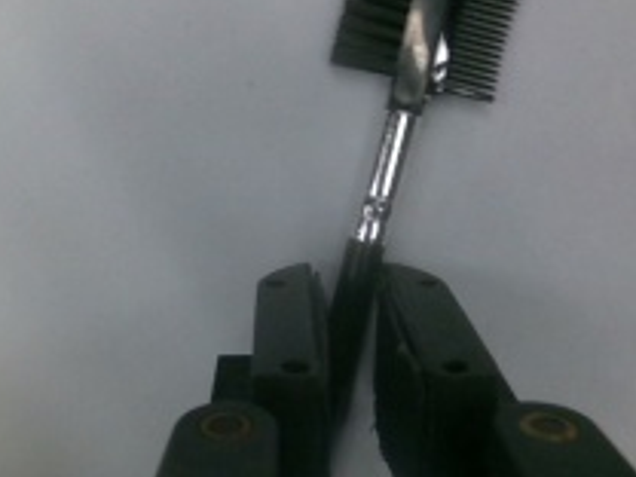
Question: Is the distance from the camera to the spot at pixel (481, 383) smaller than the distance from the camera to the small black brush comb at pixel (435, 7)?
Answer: yes

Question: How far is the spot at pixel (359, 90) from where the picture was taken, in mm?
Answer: ~105 mm

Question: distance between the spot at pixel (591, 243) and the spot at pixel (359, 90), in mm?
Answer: ~43 mm

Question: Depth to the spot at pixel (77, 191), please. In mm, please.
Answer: ~108 mm

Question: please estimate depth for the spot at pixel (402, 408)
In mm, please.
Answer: ~78 mm

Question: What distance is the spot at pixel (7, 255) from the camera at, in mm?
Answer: ~110 mm

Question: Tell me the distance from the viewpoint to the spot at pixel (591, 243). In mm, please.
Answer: ~105 mm

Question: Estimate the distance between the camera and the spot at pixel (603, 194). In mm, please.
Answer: ~105 mm

